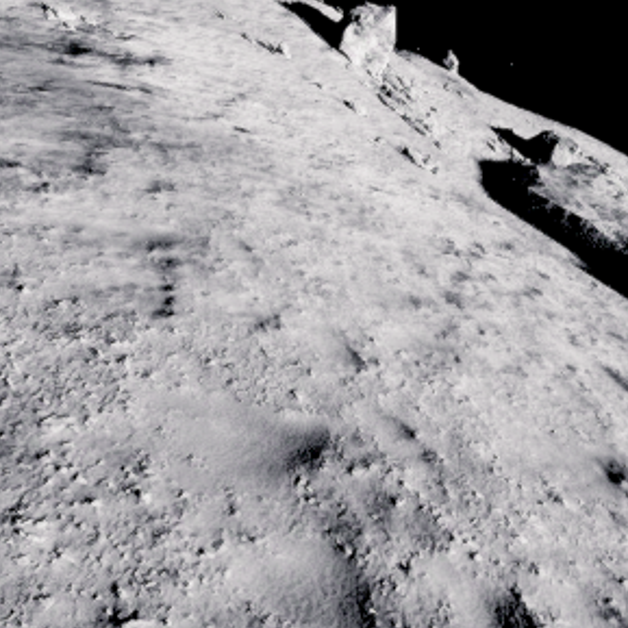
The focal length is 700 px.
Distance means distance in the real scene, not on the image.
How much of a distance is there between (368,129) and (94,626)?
29530mm

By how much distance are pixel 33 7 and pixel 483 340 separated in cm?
1839

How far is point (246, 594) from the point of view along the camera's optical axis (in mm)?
3771

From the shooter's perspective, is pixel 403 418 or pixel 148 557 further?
pixel 403 418

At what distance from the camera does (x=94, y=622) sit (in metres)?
3.18

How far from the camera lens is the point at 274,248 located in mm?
10263

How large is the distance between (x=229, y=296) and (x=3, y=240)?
2463 millimetres

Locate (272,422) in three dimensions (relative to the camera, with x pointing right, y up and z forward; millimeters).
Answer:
(-361, -932, 5766)

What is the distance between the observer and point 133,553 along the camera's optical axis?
12.3 ft

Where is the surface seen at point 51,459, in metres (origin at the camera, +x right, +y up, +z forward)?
(-1.70, -0.94, 4.24)

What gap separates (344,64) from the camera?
38917mm

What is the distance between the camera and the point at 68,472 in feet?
13.7

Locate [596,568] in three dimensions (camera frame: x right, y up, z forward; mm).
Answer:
(2233, -2053, 5574)

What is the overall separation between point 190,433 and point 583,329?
12.6 m

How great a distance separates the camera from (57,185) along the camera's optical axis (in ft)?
29.7

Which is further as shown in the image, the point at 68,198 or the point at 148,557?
the point at 68,198

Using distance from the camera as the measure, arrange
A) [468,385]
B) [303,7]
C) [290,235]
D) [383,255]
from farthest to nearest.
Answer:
[303,7]
[383,255]
[290,235]
[468,385]

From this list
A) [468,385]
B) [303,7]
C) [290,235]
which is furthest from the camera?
[303,7]

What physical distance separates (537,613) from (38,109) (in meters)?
11.1

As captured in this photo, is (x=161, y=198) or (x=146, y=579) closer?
(x=146, y=579)

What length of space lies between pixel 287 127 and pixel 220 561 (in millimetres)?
20654

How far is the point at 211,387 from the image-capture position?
5.95m

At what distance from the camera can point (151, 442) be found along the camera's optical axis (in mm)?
4838
